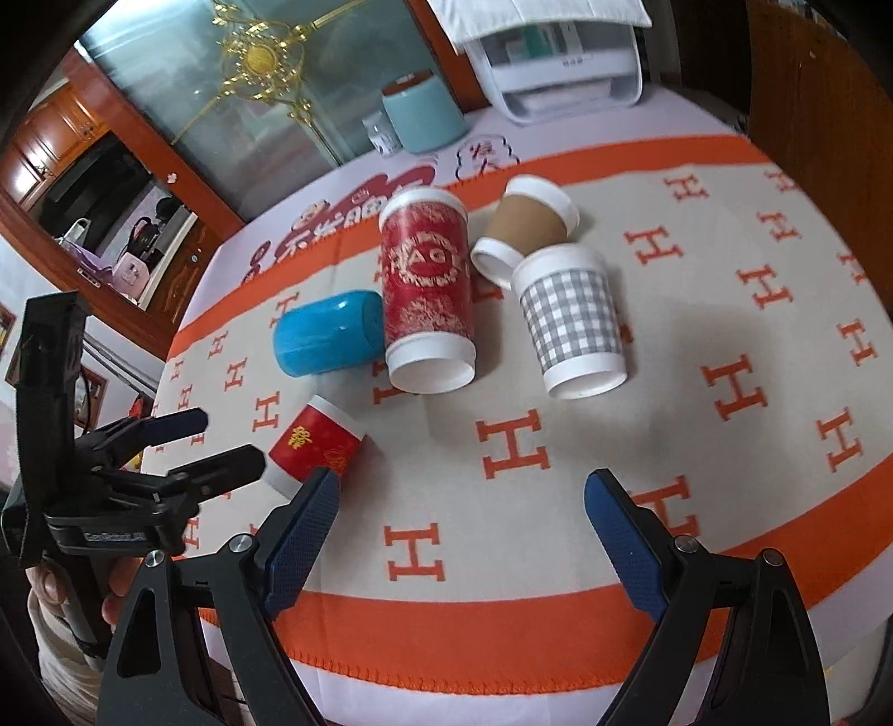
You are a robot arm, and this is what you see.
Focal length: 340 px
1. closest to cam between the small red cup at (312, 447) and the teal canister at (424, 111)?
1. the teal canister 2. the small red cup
2
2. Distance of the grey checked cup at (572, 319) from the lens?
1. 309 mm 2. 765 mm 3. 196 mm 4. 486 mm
3
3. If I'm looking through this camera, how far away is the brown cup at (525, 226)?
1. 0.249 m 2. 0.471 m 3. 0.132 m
1
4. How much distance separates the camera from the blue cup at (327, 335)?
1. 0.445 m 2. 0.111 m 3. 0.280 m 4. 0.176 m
3
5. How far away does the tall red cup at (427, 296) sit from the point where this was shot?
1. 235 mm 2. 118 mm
1
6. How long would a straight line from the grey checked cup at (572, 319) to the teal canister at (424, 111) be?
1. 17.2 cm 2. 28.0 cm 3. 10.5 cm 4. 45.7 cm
4
